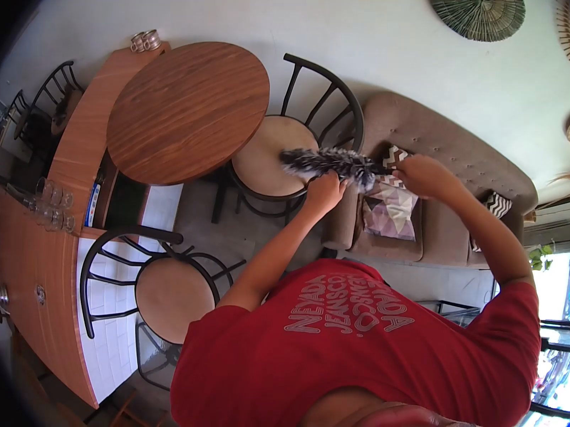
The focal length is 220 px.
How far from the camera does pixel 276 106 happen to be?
854 mm

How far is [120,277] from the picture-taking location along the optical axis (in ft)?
2.701

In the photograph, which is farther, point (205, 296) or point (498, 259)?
point (205, 296)

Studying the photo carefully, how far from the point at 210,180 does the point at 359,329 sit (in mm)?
1433

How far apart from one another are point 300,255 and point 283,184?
91.1 centimetres

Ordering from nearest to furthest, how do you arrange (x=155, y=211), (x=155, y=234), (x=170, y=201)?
(x=155, y=234) < (x=155, y=211) < (x=170, y=201)

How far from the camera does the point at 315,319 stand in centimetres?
25.8

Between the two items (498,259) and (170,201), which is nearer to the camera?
(498,259)

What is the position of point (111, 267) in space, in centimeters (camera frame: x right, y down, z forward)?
(-79.4, 24.1, 73.7)

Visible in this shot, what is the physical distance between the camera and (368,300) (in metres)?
0.302

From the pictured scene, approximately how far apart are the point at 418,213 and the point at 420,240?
0.578ft

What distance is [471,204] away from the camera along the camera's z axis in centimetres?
26.5

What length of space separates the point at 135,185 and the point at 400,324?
1.158 metres

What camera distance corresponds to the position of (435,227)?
1179 millimetres

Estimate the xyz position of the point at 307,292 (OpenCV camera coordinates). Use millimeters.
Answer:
(39, 141, 370)

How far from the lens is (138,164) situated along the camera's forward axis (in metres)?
0.534

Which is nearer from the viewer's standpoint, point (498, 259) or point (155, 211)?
point (498, 259)

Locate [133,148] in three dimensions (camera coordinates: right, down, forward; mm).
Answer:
(-471, -195, 538)

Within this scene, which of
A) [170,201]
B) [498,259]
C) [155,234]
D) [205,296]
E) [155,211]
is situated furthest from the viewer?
[170,201]

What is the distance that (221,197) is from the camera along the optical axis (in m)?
1.482

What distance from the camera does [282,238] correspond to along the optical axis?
1.559 ft

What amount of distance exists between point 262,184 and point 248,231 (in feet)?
2.337

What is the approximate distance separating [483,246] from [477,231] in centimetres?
3.5
